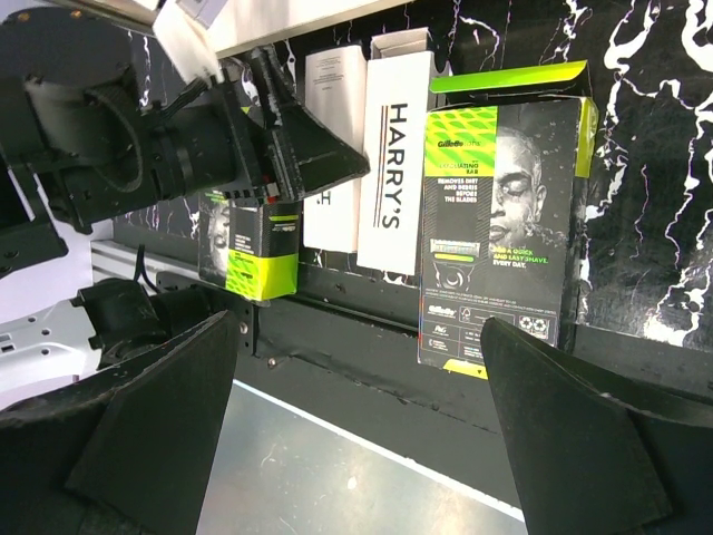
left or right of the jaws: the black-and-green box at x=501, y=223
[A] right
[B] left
A
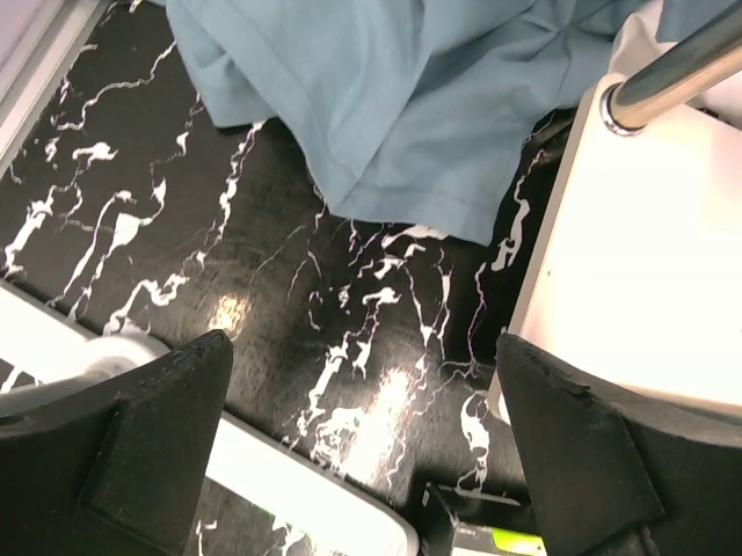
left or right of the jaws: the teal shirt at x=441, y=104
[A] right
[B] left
A
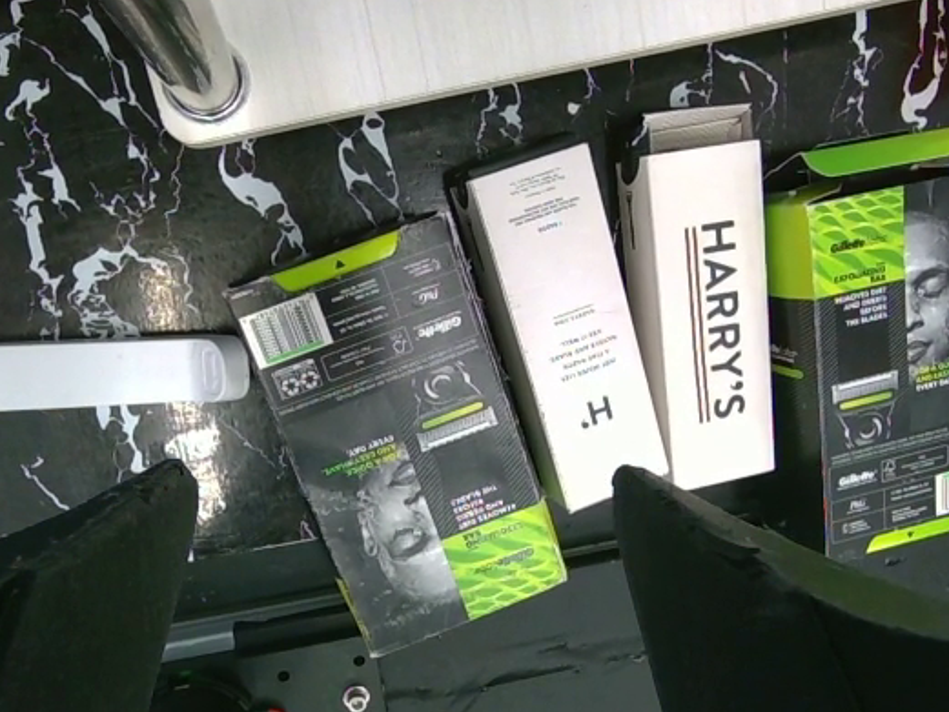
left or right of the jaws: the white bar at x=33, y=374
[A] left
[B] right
A
